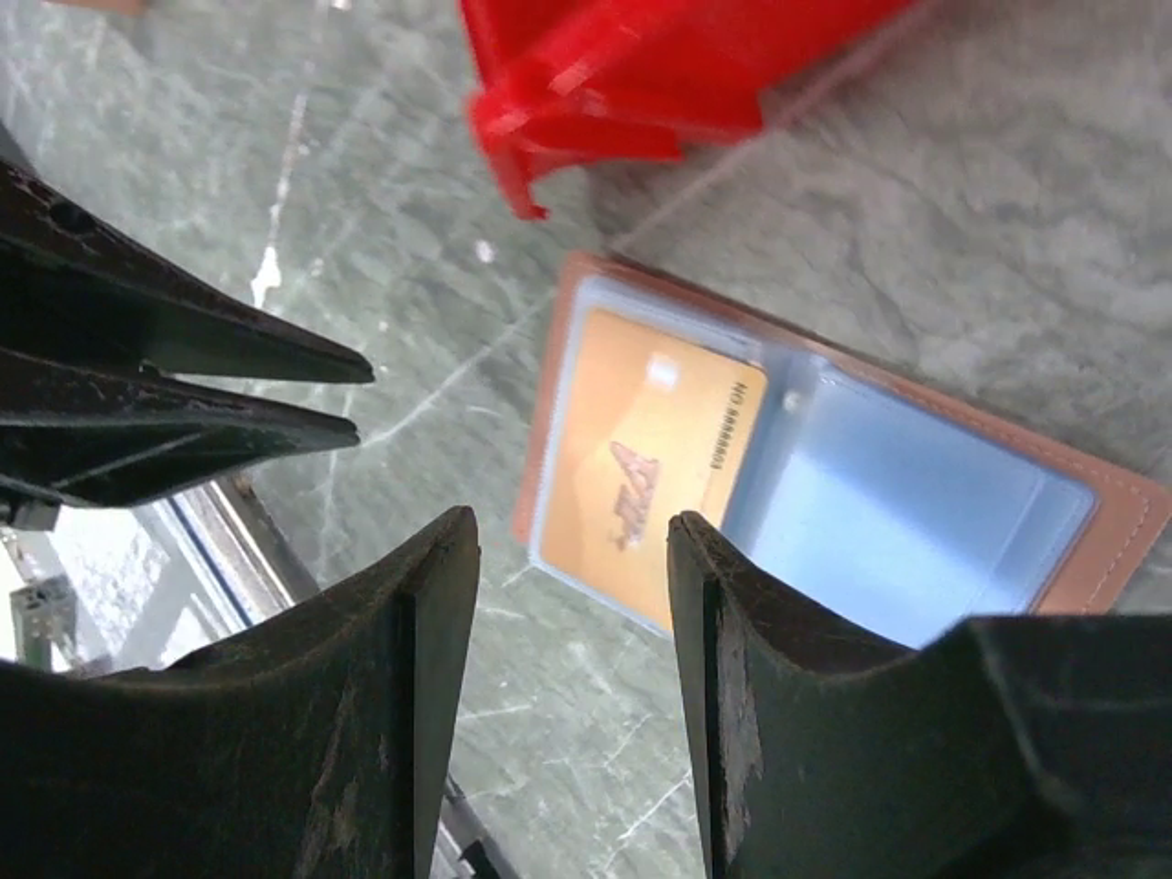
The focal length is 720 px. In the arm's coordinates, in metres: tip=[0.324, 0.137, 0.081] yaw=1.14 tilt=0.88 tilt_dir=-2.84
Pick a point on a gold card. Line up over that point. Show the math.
Gold card: at (661, 411)
Going straight down, the gripper lands at: (717, 455)
Offset right in the image ≈ -0.017 m
Offset up in the image ≈ 0.010 m
Image right, in the arm's axes = (cos(yaw), sin(yaw)) = (cos(1.14), sin(1.14)) = (0.418, 0.909)
Image up, in the arm's axes = (-sin(yaw), cos(yaw)) = (-0.909, 0.418)
Move = offset right · image right + offset up · image up = -0.017 · (0.418, 0.909) + 0.010 · (-0.909, 0.418) = (-0.016, -0.011) m
Target = tip + move = (0.324, 0.137) + (-0.016, -0.011) = (0.308, 0.126) m
Distance to move = √((-0.016)² + (-0.011)²) = 0.019 m
Lined up before the move (within 0.02 m)? 0.019 < 0.02, so yes
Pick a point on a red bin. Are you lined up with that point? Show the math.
Red bin: at (592, 81)
Going straight down, the gripper lands at: (717, 455)
Offset right in the image ≈ 0.011 m, after correcting for the viewing angle (in raw pixels, the point is left of the landing spot)
Offset up in the image ≈ 0.080 m
Image right, in the arm's axes = (cos(yaw), sin(yaw)) = (cos(1.14), sin(1.14)) = (0.418, 0.909)
Image up, in the arm's axes = (-sin(yaw), cos(yaw)) = (-0.909, 0.418)
Move = offset right · image right + offset up · image up = 0.011 · (0.418, 0.909) + 0.080 · (-0.909, 0.418) = (-0.068, 0.043) m
Target = tip + move = (0.324, 0.137) + (-0.068, 0.043) = (0.256, 0.180) m
Distance to move = √((-0.068)² + 0.043²) = 0.080 m
Lined up (within 0.02 m)? 0.080 ≥ 0.02, so no
